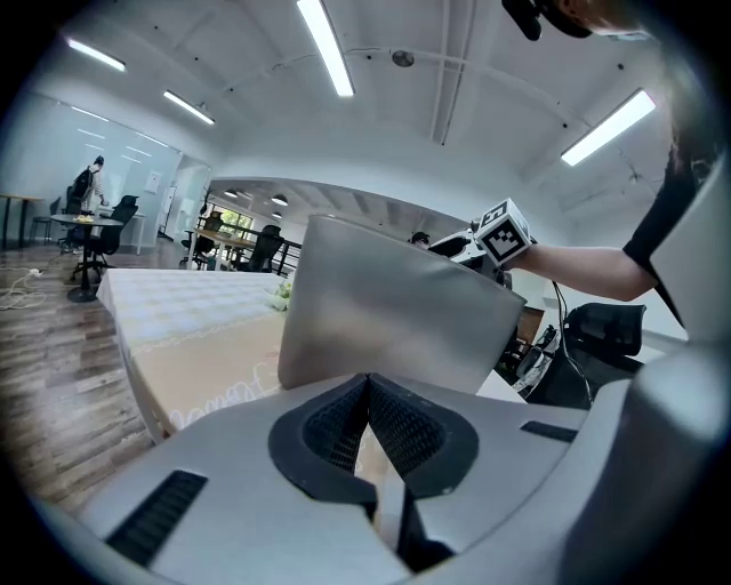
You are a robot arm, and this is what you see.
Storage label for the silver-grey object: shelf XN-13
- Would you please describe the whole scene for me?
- This is a wide-angle view of a bright, open office with a wood-look floor, long ceiling lights and several dark office chairs. In front, a gripper faces a large silver-grey object beside a table with a checked covering, while an arm at the right reaches towards a device with a black-and-white marker cube. In the background on the left, a person with a dark backpack stands near a small round table.
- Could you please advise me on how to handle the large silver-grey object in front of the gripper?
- Grip it gently but firmly by its edge, and keep it steady and level while moving it.
- Out of point column 470, row 362 and point column 447, row 158, which is closer in?
- Going with point column 470, row 362.
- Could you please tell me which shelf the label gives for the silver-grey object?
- The label gives shelf XN-13 for the silver-grey object.
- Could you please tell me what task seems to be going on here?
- Handling an object with hand-held grippers
